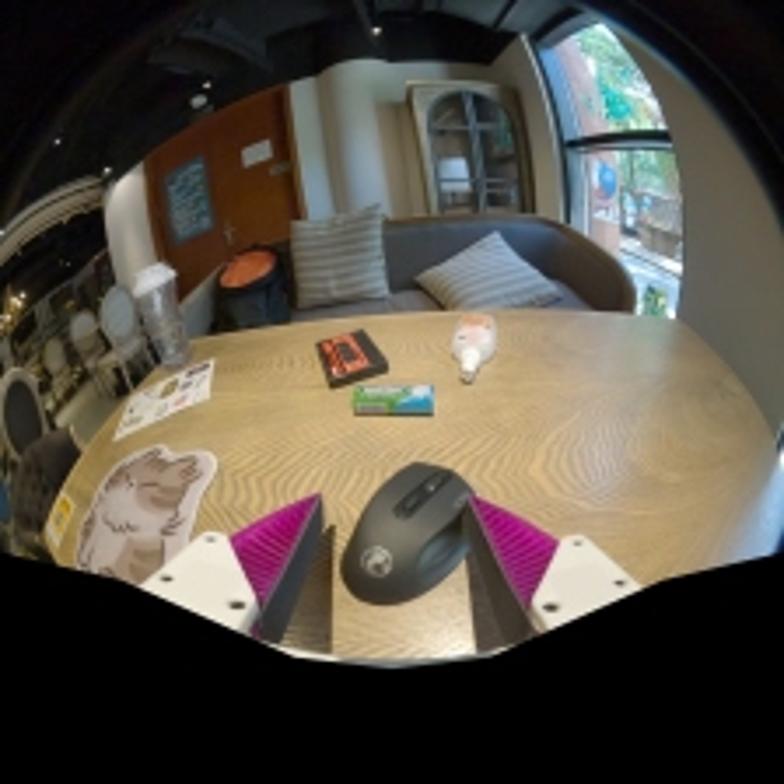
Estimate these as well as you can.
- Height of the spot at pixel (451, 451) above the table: 0 millimetres
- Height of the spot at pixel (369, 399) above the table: 16 millimetres
